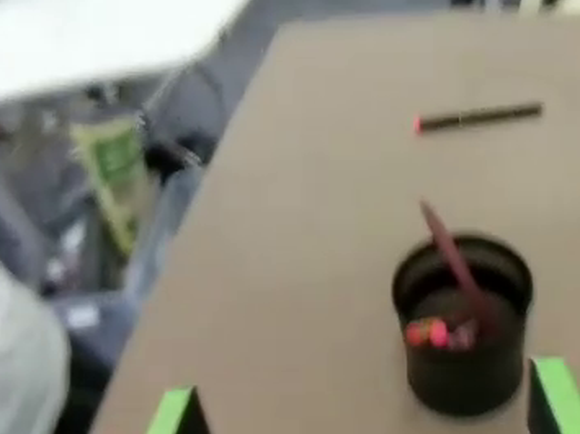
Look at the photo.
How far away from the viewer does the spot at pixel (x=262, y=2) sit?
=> About 10.2ft
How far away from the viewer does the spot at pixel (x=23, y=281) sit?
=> About 6.4ft
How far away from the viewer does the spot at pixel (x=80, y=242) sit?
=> About 5.5ft
